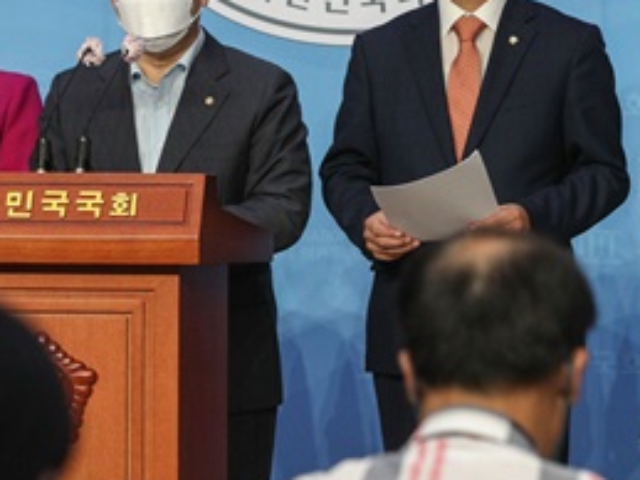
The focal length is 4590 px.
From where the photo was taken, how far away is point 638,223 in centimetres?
1213

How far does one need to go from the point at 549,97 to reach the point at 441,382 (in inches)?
193

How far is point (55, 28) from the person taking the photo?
41.3 ft

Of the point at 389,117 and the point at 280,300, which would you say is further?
the point at 280,300

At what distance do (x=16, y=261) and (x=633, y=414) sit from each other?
14.1 ft

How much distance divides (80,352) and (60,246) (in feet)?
0.65

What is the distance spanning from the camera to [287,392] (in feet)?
41.0

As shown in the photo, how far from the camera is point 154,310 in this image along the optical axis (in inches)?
319

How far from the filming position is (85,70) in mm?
9619

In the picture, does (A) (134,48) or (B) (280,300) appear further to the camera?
(B) (280,300)

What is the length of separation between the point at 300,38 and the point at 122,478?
4.34 meters

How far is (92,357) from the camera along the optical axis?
26.6 ft

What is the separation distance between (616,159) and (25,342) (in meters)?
6.95

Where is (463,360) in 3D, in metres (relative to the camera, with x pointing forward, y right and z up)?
(4.54, 0.14, -0.12)

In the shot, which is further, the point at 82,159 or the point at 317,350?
the point at 317,350

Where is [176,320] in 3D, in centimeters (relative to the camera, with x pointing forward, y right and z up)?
(807, -25, -14)

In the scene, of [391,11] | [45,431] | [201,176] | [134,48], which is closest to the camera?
[45,431]

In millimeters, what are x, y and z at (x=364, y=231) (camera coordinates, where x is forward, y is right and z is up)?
(8992, 87, 17)

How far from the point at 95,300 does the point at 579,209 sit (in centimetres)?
131

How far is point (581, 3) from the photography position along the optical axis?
12.2 meters

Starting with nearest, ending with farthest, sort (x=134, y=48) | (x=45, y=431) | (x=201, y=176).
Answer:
(x=45, y=431) < (x=201, y=176) < (x=134, y=48)

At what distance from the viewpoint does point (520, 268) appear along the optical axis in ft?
15.2

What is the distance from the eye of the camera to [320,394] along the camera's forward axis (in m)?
12.5
